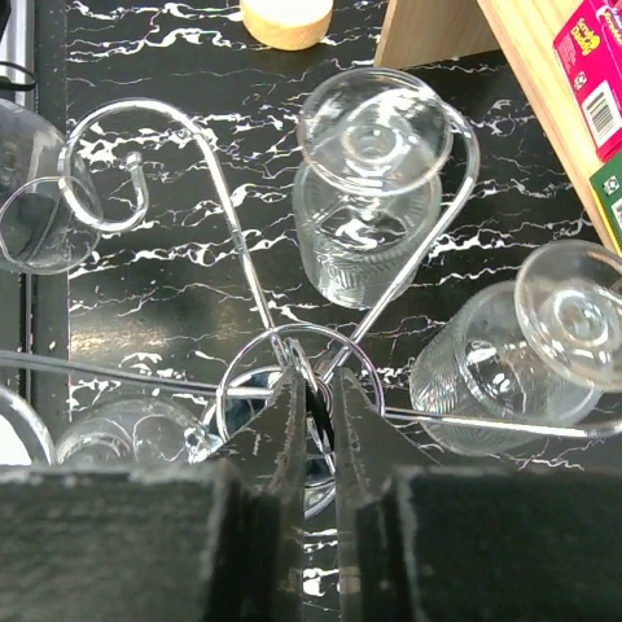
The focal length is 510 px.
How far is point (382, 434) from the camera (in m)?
0.094
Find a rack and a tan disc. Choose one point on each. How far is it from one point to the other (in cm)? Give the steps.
Rack: at (423, 31), depth: about 57.5 cm
Tan disc: at (285, 25), depth: about 57.5 cm
Gap across the image: about 15.7 cm
Depth gap = 57.5 - 57.5 = 0.0 cm
Distance = sqrt(gap across the image^2 + depth gap^2) = sqrt(15.7^2 + 0.0^2) = 15.7 cm
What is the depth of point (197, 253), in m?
0.524
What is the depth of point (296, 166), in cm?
56.7
